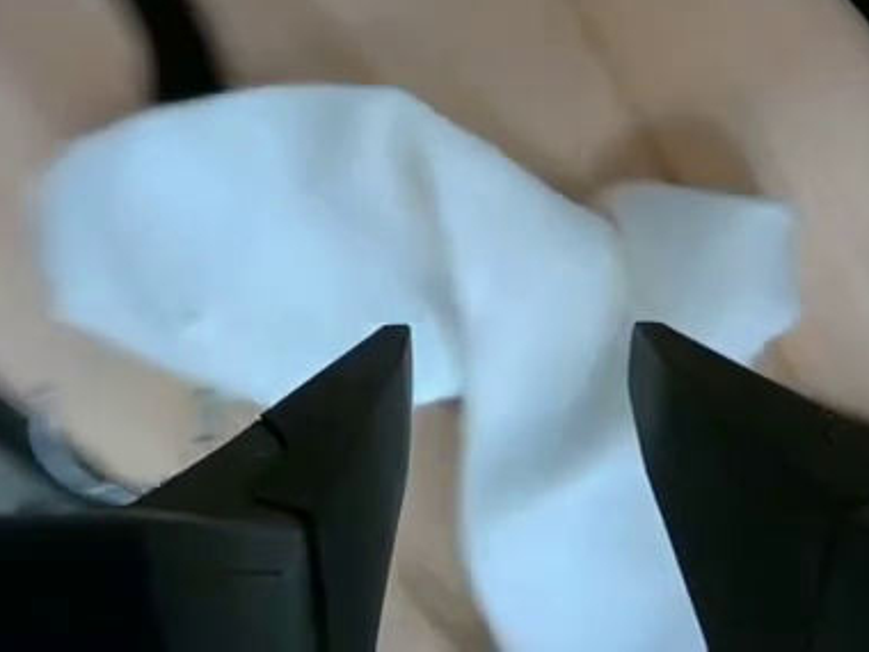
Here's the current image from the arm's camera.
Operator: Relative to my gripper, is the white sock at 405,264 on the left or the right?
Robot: left
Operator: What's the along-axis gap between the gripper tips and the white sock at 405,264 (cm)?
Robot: 7.7 cm
